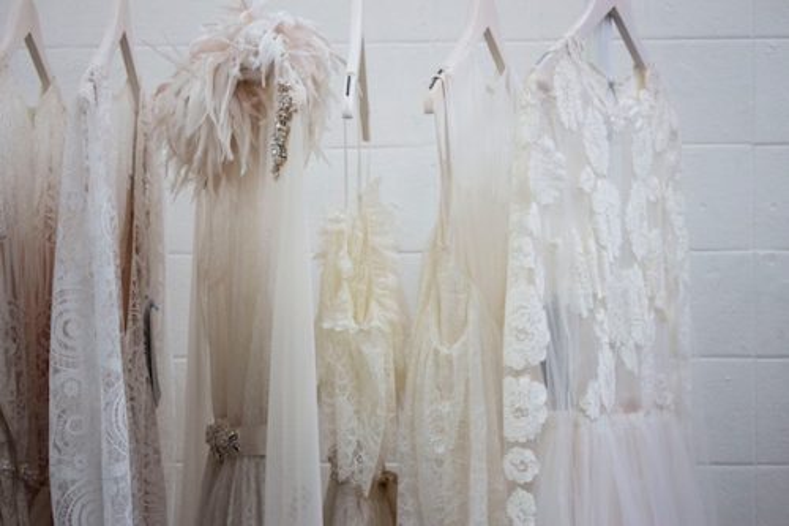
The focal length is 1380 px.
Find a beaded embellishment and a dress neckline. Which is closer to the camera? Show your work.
Beaded embellishment: at (281, 127), depth: about 159.8 cm
Dress neckline: at (606, 86), depth: about 176.0 cm
Depths: 159.8 < 176.0
Closer: beaded embellishment
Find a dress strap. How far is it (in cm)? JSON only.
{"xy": [444, 157], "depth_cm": 170.5}
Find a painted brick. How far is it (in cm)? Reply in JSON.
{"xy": [725, 409], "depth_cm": 217.5}
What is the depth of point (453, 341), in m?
1.70
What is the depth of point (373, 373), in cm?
171.2
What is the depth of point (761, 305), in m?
2.18
